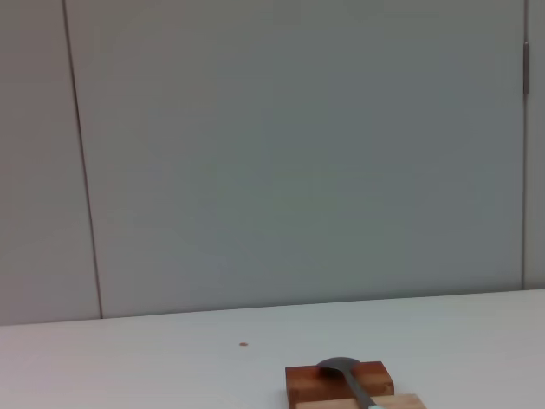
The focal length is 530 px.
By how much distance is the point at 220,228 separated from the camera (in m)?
0.492

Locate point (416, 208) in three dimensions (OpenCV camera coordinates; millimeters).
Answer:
(134, 4, 495)

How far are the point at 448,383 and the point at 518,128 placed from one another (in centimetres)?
26.2

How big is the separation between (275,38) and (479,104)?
0.629 ft

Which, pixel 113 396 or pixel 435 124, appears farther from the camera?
pixel 435 124

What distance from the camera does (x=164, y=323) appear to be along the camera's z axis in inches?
18.80

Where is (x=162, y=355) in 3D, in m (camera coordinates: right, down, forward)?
(-0.085, 0.116, 0.406)

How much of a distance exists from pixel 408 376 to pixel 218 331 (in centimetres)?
16.9

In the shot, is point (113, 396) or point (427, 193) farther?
point (427, 193)

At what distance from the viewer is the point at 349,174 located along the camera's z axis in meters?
0.487

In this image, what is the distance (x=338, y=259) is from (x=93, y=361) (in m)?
0.231

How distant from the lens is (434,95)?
0.477 metres

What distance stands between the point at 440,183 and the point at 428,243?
58 millimetres

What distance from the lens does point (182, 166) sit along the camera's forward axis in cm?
48.1

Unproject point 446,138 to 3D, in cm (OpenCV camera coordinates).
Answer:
(15.8, -6.0, 48.5)

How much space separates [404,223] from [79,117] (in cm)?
31.0

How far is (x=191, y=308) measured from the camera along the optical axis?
0.503m

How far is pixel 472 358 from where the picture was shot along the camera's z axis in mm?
369

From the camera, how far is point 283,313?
0.483m

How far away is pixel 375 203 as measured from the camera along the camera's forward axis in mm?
492

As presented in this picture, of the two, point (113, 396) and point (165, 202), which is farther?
point (165, 202)
